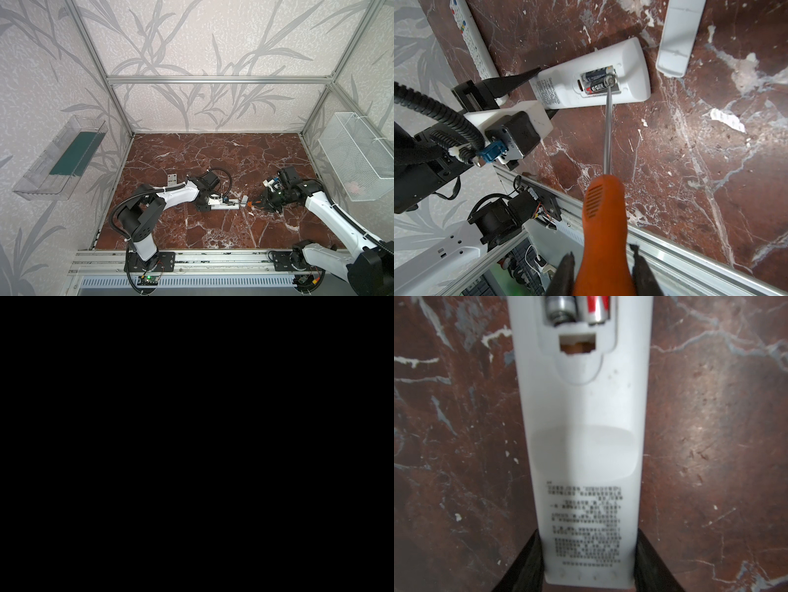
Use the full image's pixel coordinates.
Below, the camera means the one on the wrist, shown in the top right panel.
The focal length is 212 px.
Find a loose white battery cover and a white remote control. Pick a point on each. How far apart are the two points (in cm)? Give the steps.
Loose white battery cover: pixel (681, 22), depth ≈ 14.9 cm
White remote control: pixel (629, 61), depth ≈ 17.4 cm
Difference across the image ≈ 3.8 cm
Depth difference = 17.4 - 14.9 = 2.5 cm
Total distance = √(difference across the image² + depth difference²) = √(3.8² + 2.5²) = 4.5 cm
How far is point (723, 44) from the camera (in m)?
0.14
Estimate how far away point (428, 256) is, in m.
0.37
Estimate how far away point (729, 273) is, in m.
0.22
